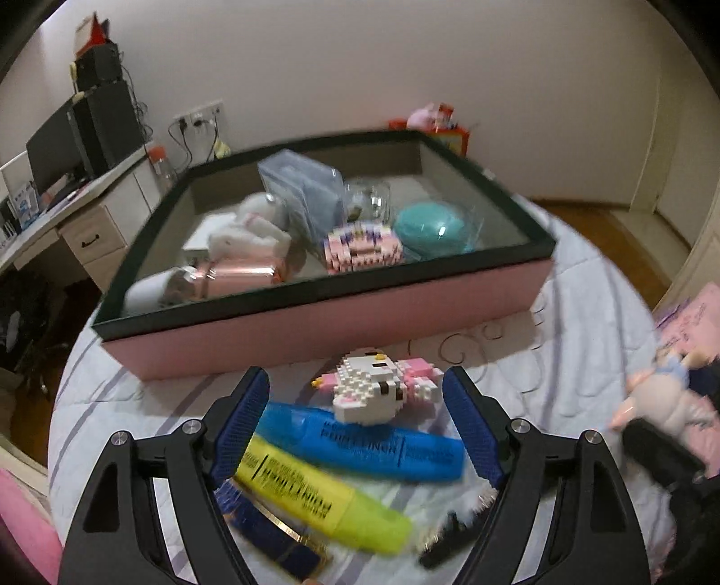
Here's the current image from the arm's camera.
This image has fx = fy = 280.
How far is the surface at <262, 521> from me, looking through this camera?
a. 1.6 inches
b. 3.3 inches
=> b.
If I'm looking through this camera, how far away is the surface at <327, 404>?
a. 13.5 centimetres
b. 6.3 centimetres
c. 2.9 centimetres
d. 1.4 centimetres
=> a.
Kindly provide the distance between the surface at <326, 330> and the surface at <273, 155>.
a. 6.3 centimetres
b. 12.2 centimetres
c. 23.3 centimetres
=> c.
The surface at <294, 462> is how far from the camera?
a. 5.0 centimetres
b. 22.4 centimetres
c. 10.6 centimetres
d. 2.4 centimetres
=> c.
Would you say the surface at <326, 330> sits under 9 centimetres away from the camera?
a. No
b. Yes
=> a.
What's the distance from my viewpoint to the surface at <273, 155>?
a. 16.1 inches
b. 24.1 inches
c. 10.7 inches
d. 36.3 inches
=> c.
